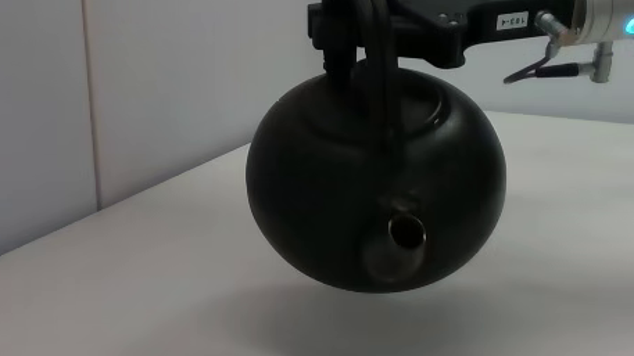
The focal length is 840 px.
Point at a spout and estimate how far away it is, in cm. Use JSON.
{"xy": [394, 251], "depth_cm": 36.0}
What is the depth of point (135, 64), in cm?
68.0
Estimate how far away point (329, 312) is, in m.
0.47
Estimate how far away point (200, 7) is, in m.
0.75
